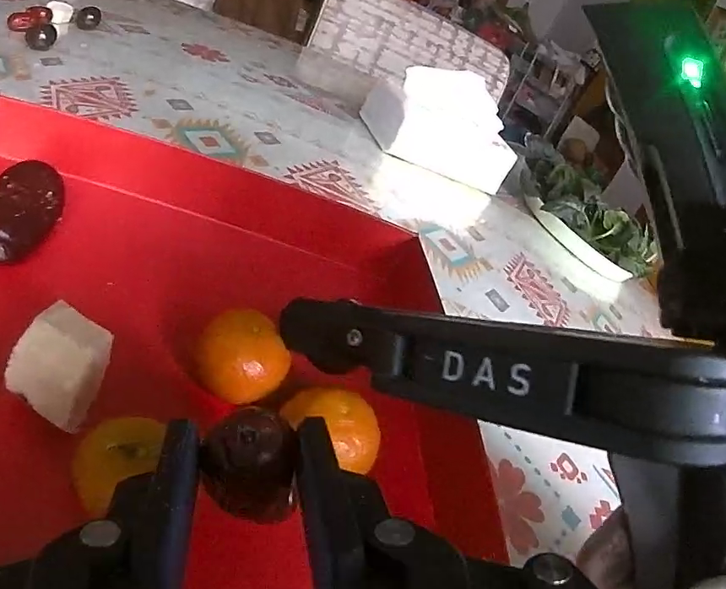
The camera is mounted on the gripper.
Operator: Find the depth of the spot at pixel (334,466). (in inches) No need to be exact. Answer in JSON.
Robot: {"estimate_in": 4}
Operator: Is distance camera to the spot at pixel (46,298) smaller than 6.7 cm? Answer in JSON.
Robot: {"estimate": false}
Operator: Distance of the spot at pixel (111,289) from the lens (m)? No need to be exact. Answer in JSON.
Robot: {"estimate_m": 0.19}
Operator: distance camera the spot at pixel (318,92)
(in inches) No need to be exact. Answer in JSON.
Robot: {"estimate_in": 21}
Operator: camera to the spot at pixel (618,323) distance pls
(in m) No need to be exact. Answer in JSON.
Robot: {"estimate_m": 0.46}
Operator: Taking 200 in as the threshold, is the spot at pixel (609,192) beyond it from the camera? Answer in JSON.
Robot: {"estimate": false}
